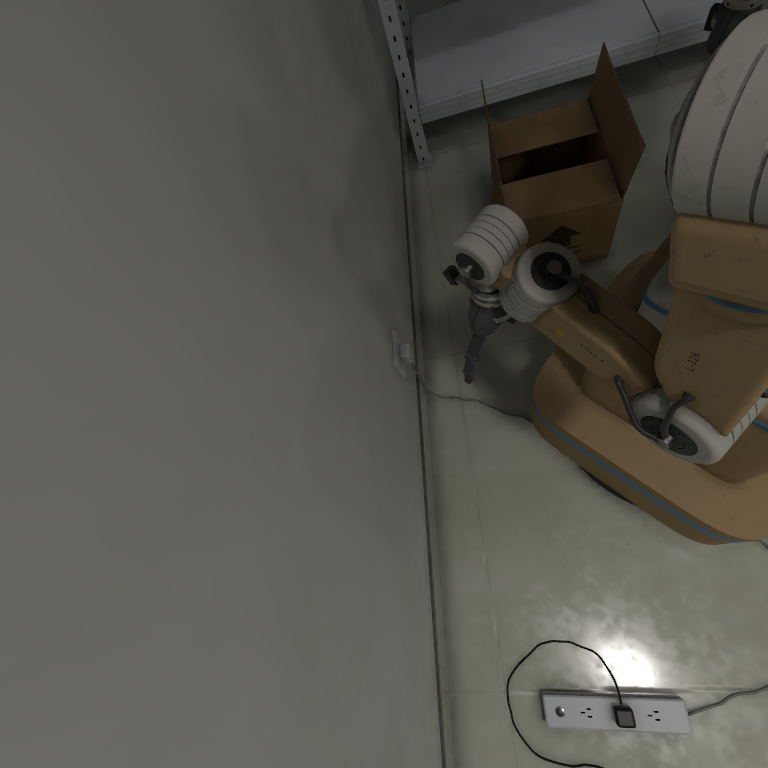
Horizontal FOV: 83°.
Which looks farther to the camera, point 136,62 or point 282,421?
point 282,421

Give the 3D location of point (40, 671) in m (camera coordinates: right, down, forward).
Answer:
(-0.145, 0.121, 0.182)

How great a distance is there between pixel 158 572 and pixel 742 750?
1.118 meters

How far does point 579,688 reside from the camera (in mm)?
895

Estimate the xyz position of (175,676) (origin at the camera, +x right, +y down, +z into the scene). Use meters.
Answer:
(-0.121, 0.169, 0.249)

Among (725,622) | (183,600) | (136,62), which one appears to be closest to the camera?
(183,600)

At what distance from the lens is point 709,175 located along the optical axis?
8.22 inches

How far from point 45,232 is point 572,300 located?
0.429 meters

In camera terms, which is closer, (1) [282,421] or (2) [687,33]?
(1) [282,421]

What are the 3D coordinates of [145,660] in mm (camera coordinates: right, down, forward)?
(-128, 149, 232)

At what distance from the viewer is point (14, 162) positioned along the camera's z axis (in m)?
0.201

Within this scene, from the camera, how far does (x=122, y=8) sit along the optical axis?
0.284 m

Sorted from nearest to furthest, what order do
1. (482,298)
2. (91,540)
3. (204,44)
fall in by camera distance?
(91,540) < (204,44) < (482,298)

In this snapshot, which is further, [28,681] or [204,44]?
[204,44]

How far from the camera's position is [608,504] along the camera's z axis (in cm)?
100.7

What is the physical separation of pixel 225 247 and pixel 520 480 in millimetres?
933

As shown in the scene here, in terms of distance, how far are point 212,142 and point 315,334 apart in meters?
0.225

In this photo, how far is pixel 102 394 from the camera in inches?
9.02

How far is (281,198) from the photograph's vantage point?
19.14 inches

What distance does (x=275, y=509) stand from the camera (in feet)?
1.249

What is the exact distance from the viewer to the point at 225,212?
1.214 feet

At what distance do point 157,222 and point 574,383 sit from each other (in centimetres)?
86.8

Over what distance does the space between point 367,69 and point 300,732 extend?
1.347m
